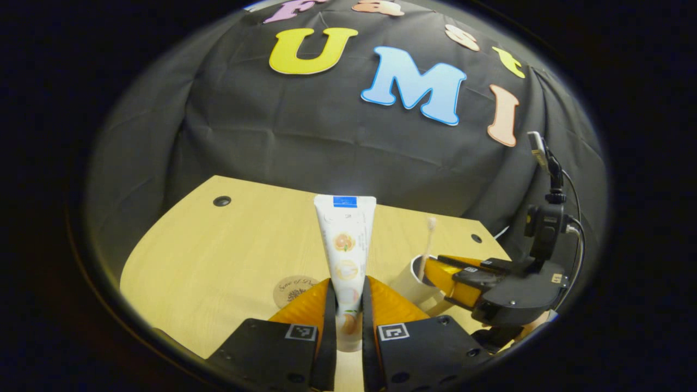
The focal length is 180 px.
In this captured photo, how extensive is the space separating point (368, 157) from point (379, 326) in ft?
2.241

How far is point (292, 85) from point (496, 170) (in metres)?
1.092

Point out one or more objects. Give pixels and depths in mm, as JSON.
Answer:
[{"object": "coaster", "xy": [294, 287], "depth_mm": 295}, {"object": "toothpaste", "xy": [344, 256], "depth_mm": 99}, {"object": "cup", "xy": [409, 283], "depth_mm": 247}]

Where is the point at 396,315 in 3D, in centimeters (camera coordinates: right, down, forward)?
(2.8, 7.7, 7.9)

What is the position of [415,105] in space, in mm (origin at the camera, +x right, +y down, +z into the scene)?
(269, -437, 574)

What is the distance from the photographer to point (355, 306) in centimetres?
10.5

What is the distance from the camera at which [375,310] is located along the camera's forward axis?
0.087 m

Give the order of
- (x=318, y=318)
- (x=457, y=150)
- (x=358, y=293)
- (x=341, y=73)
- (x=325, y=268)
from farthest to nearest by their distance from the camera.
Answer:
(x=457, y=150) > (x=341, y=73) > (x=325, y=268) > (x=358, y=293) > (x=318, y=318)

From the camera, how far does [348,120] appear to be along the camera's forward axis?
615mm

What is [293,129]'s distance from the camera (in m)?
0.625

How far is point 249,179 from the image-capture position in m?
0.721

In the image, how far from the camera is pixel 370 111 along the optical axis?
23.45 inches

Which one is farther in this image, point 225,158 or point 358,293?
point 225,158

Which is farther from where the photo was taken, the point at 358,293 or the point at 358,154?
the point at 358,154

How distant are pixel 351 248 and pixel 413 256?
420 millimetres

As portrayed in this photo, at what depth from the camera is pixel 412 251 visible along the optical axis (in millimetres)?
465

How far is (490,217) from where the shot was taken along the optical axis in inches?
33.03

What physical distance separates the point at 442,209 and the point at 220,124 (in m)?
1.206
